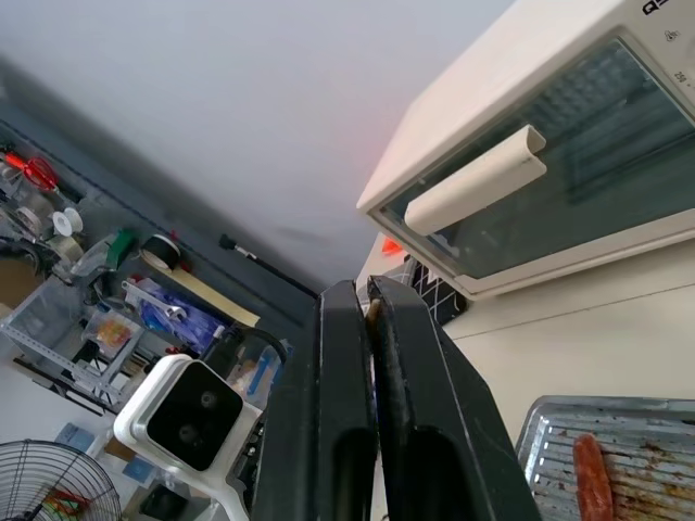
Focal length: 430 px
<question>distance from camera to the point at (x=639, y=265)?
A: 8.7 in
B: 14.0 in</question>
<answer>B: 14.0 in</answer>
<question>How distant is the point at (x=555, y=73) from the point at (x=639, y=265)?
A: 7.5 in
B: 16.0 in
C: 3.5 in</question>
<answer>A: 7.5 in</answer>
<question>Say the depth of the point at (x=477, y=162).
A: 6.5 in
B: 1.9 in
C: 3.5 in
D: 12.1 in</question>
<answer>D: 12.1 in</answer>
